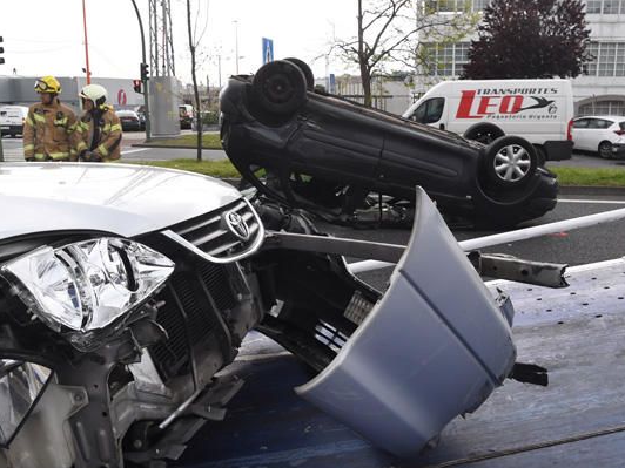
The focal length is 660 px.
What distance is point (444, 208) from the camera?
756 centimetres

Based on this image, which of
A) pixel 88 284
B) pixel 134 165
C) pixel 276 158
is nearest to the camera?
pixel 88 284

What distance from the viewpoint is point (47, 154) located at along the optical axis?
707 cm

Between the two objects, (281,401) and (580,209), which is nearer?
(281,401)

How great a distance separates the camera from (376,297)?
2498 millimetres

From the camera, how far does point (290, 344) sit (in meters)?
2.61

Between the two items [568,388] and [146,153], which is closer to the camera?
[568,388]

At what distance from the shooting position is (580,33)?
3229 cm

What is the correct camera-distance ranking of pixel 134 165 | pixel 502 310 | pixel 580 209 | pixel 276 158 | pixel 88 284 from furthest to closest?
pixel 580 209 > pixel 276 158 > pixel 134 165 > pixel 502 310 > pixel 88 284

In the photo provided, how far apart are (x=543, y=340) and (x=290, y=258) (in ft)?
3.94

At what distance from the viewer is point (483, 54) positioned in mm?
30765

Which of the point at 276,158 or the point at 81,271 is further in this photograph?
the point at 276,158

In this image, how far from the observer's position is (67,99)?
5101 cm

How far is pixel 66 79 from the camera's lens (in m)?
52.0

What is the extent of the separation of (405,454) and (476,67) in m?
31.4

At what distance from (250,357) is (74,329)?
1.72m

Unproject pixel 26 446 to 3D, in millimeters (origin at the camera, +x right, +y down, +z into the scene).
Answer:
(-657, 489, 1493)

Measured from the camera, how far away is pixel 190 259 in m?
1.80

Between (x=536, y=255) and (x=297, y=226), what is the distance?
469 centimetres

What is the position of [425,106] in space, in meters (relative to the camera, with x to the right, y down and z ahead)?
(3.04, -3.44, 17.92)

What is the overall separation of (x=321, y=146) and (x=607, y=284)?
12.8ft

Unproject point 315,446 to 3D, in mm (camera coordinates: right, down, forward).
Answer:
(9, 704, 2185)

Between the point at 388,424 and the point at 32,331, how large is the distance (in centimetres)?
86
